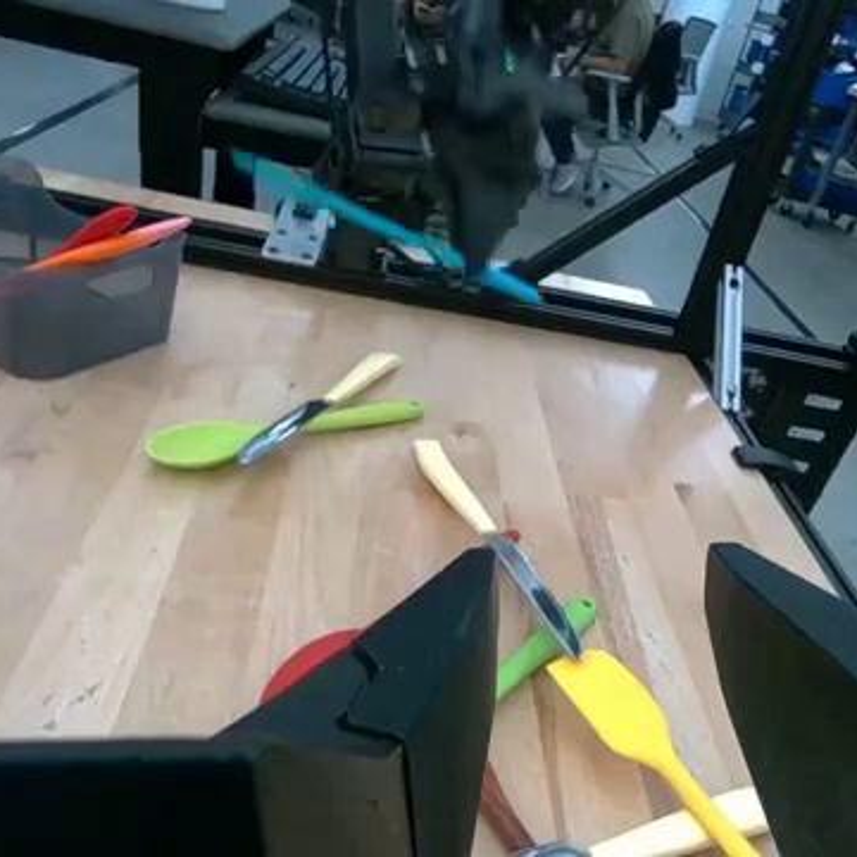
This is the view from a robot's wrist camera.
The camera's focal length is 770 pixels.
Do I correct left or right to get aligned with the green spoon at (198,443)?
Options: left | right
left
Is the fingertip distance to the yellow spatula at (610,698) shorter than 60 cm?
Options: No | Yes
Yes
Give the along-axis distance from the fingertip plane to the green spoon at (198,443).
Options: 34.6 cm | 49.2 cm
34.6 cm
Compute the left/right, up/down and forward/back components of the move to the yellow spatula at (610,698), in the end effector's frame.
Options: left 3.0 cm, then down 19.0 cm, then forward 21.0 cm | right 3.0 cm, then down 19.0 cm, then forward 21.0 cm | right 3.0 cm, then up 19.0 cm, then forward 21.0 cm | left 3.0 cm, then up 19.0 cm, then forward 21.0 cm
right 3.0 cm, then down 19.0 cm, then forward 21.0 cm
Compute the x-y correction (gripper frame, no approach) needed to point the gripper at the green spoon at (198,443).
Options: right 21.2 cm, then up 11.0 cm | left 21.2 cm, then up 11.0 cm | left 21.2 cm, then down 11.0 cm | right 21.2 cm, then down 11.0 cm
left 21.2 cm, then down 11.0 cm
